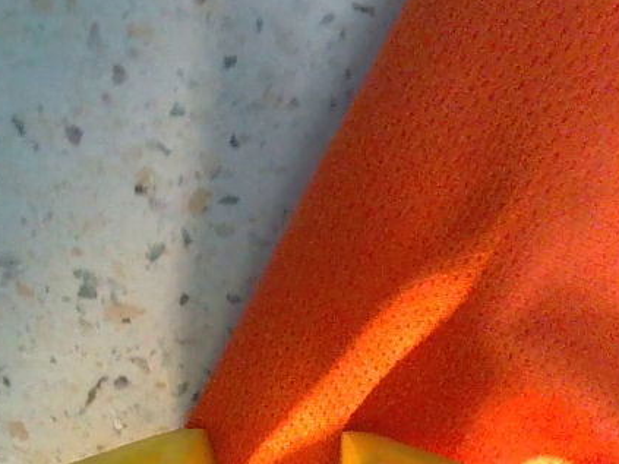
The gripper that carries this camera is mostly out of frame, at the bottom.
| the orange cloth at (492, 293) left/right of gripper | Right. |
